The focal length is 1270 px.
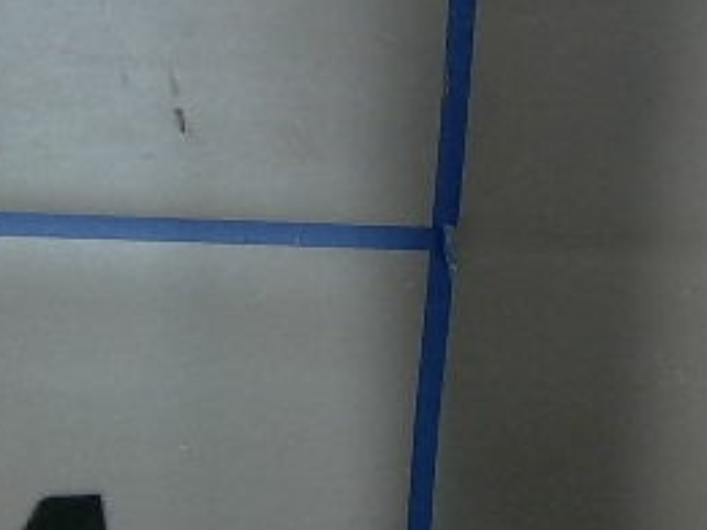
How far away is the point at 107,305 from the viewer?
20.26 inches

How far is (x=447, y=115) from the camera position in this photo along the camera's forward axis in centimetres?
48.0

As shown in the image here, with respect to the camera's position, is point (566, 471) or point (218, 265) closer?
point (218, 265)

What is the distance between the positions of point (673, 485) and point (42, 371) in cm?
26.9

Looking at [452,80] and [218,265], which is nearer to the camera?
[452,80]

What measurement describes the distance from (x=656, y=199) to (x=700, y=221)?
0.067 ft

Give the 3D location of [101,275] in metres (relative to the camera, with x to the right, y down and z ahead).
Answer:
(-0.099, 0.004, 0.509)

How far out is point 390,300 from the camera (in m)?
0.515

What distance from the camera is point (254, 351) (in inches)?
20.65

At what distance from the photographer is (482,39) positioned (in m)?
0.467

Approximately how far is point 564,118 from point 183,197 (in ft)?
0.491

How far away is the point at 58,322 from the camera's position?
1.698 feet

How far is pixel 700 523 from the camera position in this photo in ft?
1.850

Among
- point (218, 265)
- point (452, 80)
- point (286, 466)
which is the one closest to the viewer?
point (452, 80)

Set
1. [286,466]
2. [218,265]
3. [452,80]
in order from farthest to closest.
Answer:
[286,466], [218,265], [452,80]

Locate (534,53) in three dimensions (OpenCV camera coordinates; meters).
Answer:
(0.068, -0.079, 0.470)

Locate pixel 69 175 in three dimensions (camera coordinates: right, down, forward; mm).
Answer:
(-109, -35, 490)

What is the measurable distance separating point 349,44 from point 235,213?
8.2 centimetres

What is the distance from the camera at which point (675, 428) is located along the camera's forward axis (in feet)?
1.780

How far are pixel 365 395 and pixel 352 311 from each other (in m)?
0.039

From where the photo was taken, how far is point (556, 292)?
1.686 feet

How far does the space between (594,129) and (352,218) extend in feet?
0.328

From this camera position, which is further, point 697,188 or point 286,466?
point 286,466
